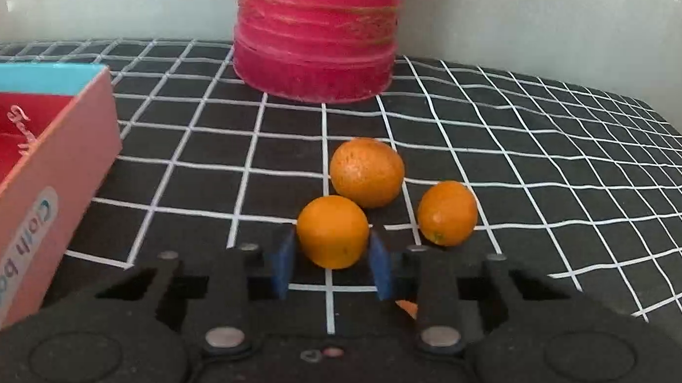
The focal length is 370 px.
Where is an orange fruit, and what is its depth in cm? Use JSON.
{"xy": [366, 170], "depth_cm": 17.9}
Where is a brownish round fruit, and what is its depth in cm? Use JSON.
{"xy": [448, 205], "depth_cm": 16.8}
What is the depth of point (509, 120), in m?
0.307
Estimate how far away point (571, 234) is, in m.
0.193
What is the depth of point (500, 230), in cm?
19.2
